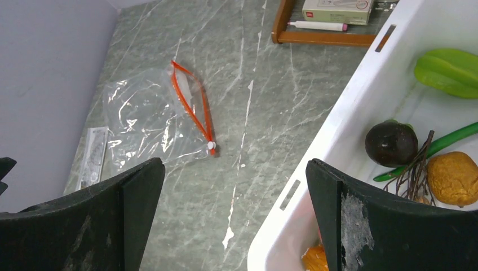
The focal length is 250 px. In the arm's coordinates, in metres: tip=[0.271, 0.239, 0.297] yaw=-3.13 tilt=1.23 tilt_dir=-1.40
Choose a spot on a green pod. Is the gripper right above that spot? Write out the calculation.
Green pod: at (445, 70)
Where the gripper would land: (291, 188)
Offset right in the picture ~ 0.198 m
Offset up in the picture ~ 0.156 m
Picture right, in the arm's axes = (cos(yaw), sin(yaw)) = (cos(-3.13), sin(-3.13)) = (-1.000, -0.012)
Picture up, in the arm's axes = (-sin(yaw), cos(yaw)) = (0.012, -1.000)
Move = offset right * picture right + offset up * picture up = 0.198 * (-1.000, -0.012) + 0.156 * (0.012, -1.000) = (-0.196, -0.158) m
New position = tip + move = (0.271, 0.239) + (-0.196, -0.158) = (0.075, 0.081) m
Distance to move = sqrt((-0.196)**2 + (-0.158)**2) = 0.252 m
Lined up (within 0.02 m)? 0.252 >= 0.02, so no
